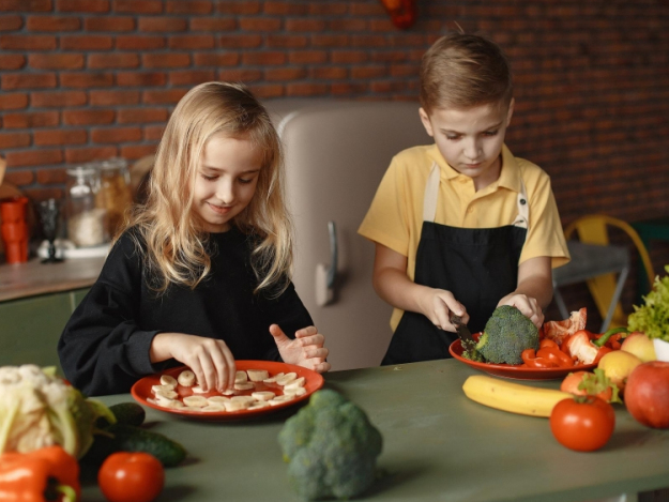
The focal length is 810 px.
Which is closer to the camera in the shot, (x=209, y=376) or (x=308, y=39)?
(x=209, y=376)

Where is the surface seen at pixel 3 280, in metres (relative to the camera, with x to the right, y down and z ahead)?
(-1.13, 0.10, 2.76)

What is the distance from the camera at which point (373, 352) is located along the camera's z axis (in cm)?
303

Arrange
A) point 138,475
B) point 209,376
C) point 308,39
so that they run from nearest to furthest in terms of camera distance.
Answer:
point 138,475
point 209,376
point 308,39

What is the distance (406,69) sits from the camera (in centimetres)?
424

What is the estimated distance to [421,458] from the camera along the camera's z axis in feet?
4.03

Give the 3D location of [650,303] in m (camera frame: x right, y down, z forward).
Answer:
(0.56, 0.09, 1.46)

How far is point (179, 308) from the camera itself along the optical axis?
1857 millimetres

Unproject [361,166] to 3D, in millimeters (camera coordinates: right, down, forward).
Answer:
(98, -309, 2976)

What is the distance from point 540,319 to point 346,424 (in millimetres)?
816

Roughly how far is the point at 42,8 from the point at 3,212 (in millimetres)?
836

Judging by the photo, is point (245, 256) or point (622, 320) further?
point (622, 320)

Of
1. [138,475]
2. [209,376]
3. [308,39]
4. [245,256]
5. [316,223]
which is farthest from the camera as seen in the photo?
[308,39]

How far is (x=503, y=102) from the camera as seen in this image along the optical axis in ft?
6.57

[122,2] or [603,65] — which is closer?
[122,2]

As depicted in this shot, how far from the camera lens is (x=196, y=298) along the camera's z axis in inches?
73.8

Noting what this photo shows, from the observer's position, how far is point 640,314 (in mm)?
1464

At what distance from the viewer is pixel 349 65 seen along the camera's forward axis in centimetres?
408

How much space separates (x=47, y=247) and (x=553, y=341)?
2.08 metres

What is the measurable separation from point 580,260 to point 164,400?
10.4 ft

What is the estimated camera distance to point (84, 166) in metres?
3.23

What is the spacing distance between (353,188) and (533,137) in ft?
7.17

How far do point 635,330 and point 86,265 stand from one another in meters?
2.04
